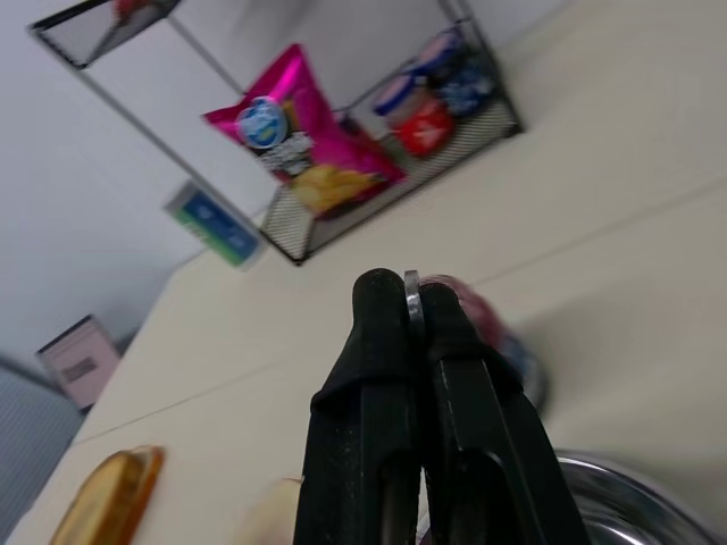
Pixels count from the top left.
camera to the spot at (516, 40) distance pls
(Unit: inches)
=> 21.0
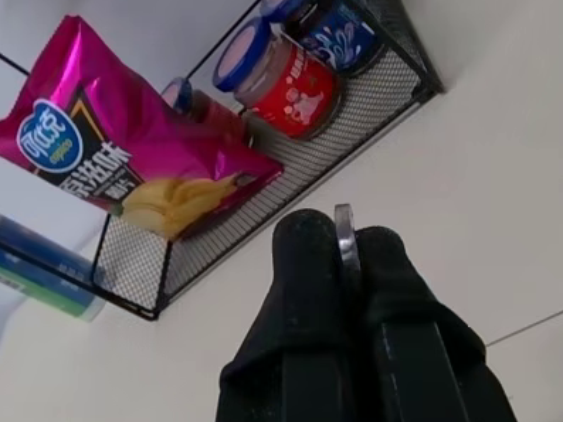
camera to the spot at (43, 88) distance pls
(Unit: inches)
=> 14.1
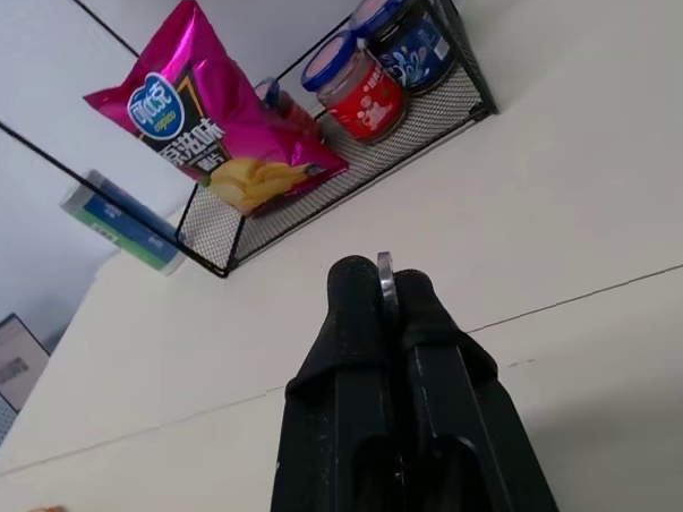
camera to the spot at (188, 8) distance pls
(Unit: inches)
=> 11.9
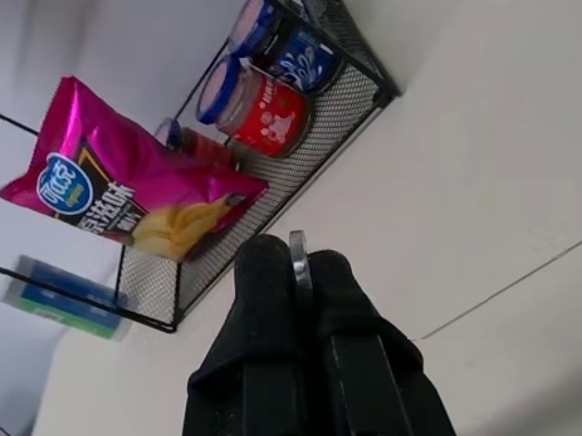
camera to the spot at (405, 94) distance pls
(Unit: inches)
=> 12.8
